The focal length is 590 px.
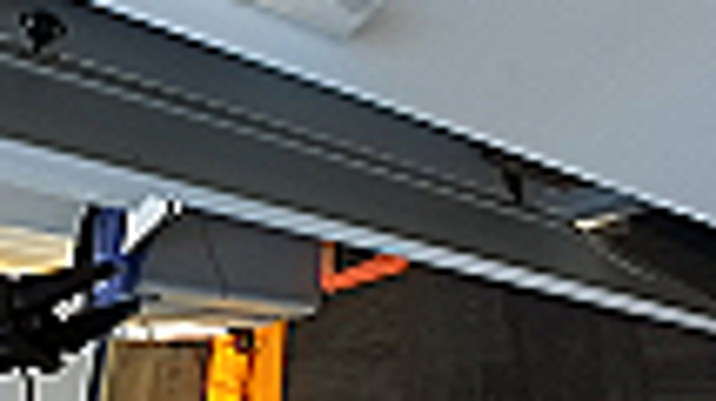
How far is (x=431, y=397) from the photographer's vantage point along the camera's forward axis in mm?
1391

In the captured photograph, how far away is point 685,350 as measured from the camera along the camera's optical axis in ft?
3.18

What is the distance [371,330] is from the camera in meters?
1.64

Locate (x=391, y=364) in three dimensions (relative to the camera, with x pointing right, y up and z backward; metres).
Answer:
(0.081, -0.416, -1.538)

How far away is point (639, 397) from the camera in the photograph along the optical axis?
1010 millimetres

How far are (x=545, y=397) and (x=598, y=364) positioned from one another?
130 mm

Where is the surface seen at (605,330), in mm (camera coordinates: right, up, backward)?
(431, -226, -1086)

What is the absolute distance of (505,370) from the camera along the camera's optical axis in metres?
1.25

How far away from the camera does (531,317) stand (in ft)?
4.01

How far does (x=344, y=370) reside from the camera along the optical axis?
1691 millimetres

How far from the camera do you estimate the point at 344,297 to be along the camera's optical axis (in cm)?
178.9
